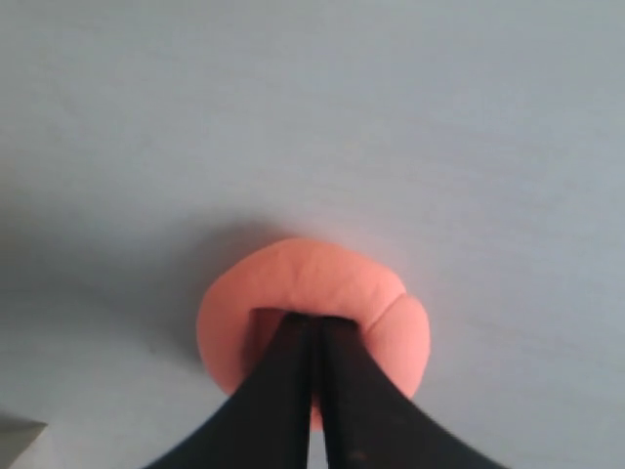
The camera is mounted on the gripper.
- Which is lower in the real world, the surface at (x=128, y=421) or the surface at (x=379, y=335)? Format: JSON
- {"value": "surface at (x=128, y=421)"}
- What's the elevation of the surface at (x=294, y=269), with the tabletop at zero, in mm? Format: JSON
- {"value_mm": 20}
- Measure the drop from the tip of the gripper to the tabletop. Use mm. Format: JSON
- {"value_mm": 19}
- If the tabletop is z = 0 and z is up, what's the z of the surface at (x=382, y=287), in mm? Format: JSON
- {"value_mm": 19}
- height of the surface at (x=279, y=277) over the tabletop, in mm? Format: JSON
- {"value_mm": 20}
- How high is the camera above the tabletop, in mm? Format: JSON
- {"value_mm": 129}
